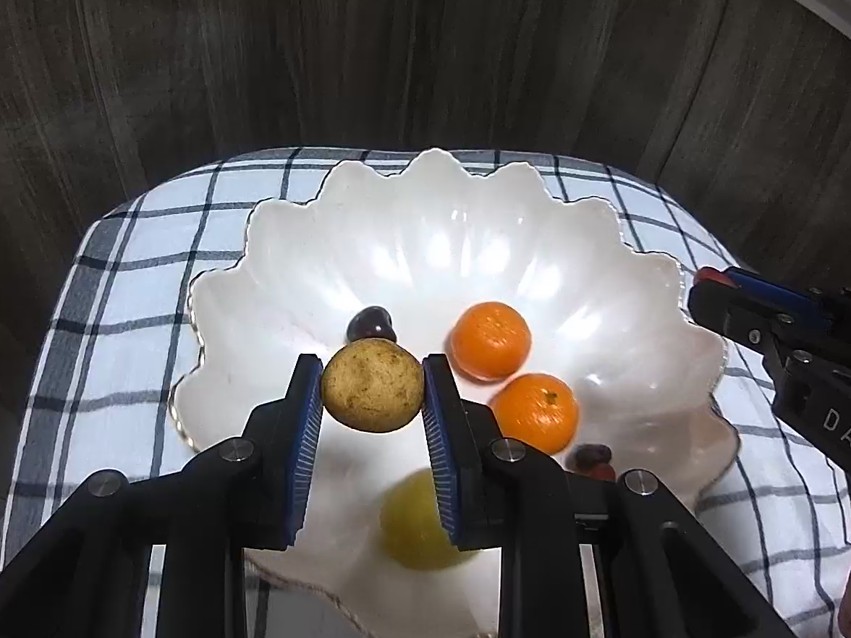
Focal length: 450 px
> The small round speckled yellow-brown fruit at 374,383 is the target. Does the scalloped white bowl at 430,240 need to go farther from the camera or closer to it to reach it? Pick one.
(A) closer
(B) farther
(A) closer
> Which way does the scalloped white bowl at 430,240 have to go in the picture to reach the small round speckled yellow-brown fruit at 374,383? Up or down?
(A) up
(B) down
(B) down
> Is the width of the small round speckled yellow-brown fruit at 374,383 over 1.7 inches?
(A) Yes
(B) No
(B) No
